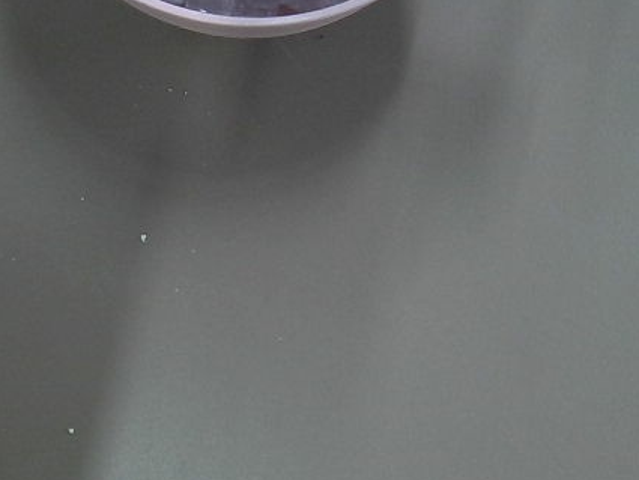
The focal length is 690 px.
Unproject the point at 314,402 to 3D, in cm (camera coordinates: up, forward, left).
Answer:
(-8.0, 34.2, 0.2)

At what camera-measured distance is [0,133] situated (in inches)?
12.70

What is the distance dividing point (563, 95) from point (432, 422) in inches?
6.96

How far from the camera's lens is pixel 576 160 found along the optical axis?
1.191 ft

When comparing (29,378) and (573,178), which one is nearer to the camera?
(29,378)

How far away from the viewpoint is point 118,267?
0.330 m

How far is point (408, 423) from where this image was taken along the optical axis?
0.348 m

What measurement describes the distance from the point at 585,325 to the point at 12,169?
0.293 metres

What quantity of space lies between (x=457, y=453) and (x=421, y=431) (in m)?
0.021

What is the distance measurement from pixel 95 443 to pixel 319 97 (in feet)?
0.657

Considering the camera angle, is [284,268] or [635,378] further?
[635,378]

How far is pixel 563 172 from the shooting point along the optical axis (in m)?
0.362

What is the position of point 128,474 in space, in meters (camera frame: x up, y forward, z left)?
(-0.113, 0.329, 0.092)

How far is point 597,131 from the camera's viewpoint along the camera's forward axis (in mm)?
365

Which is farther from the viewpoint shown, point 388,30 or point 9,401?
point 388,30

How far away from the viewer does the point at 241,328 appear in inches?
13.29

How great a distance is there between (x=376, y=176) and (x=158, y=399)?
0.500 feet

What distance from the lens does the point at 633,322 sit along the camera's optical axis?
36.5 centimetres

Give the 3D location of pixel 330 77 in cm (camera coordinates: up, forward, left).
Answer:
(8.1, 34.6, -0.5)

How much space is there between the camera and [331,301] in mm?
344

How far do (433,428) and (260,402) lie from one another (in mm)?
87
